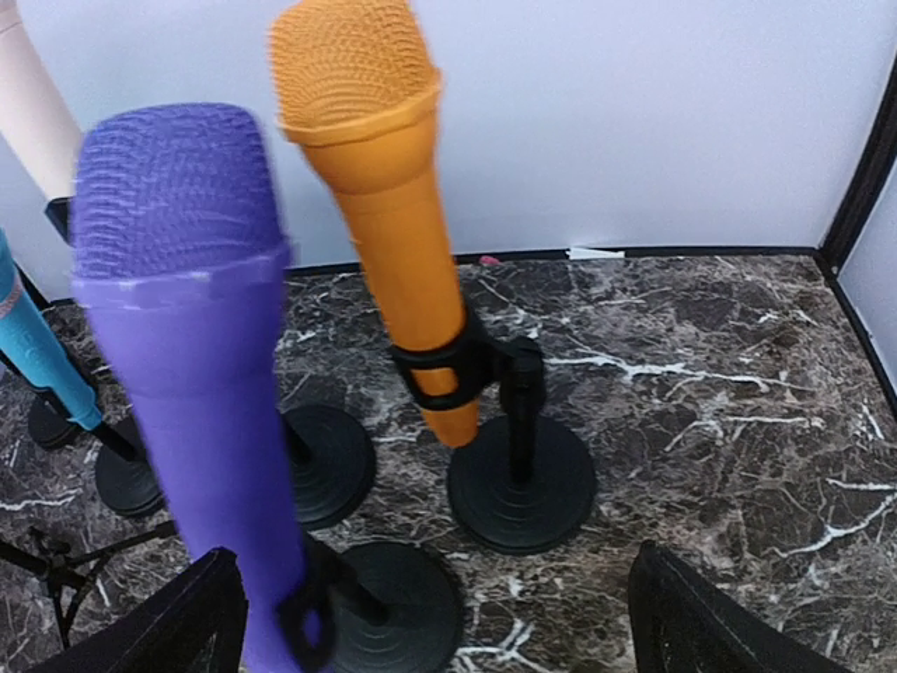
1. Ignoring left and right, is the purple microphone near (182, 251) up or down from the orange mic near (356, 77) in the picture?
down
2. To bring the purple microphone near (182, 251) to the stand near (522, 484), should the robot move it toward the left or the right side of the image?
right
3. The orange mic near (356, 77) left or right of gripper?
left
4. Can you tell me whether moving the gripper 0.4 m forward would bring its fingertips beyond the stand near (522, 484)? Write 1 for yes and 0 for no.
1
5. in the photo, does the stand near (522, 484) have to go down or up to get to the purple microphone near (182, 251)?
up
6. Imagine the robot picked up the purple microphone near (182, 251) and placed it at the stand near (522, 484). Would it have moved the object closer to the camera or farther from the camera?
farther
